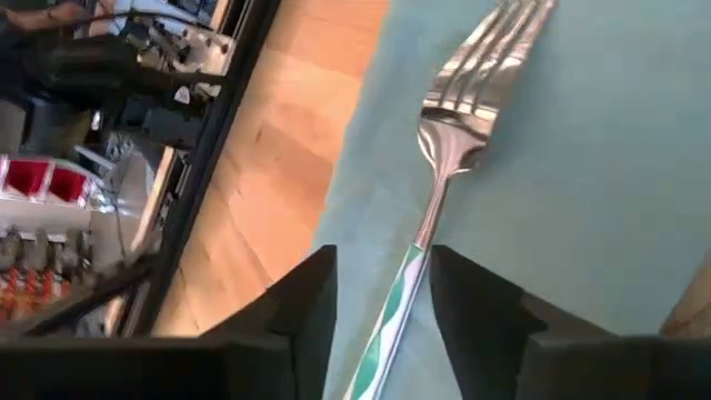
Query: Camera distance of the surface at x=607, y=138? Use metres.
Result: 0.105 m.
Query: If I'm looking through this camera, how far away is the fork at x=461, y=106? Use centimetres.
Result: 13.7 cm.
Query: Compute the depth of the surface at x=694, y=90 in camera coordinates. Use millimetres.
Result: 92 mm.
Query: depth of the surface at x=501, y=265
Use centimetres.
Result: 12.0 cm.
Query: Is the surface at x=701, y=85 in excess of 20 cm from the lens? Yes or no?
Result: No.
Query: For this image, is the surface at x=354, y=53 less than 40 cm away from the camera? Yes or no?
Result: Yes.
